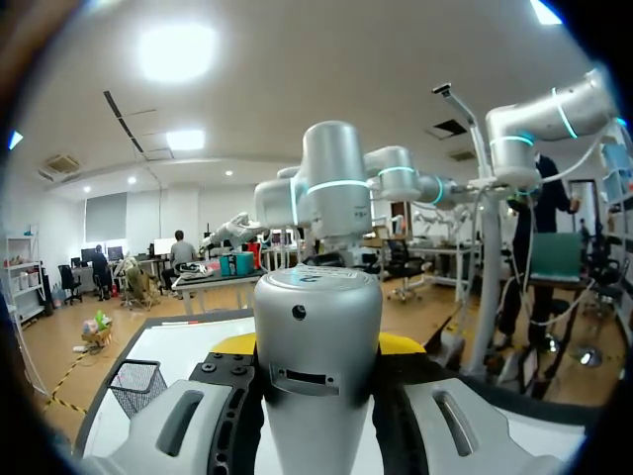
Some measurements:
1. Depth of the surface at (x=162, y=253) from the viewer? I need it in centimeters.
About 348.6 centimeters.
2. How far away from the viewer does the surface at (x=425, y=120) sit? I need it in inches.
About 92.5 inches.
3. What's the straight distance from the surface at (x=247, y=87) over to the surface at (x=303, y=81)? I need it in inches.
About 23.7 inches.
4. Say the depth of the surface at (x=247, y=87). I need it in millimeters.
About 1679 millimeters.
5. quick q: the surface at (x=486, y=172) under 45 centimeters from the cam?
No.
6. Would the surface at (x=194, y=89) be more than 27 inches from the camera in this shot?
Yes.
